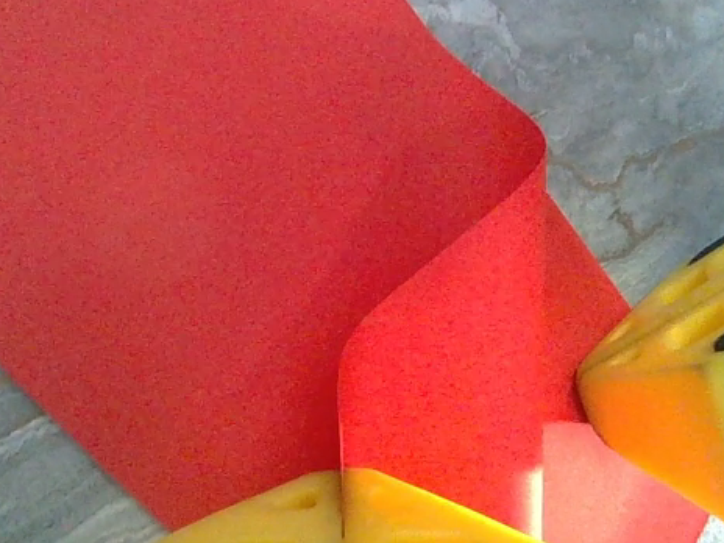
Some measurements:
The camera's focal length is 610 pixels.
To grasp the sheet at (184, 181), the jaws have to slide left.
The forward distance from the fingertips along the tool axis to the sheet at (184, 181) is 3 centimeters.
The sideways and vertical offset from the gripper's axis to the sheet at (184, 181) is 3 centimeters left and 4 centimeters up.
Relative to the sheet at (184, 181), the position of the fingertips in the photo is lower.
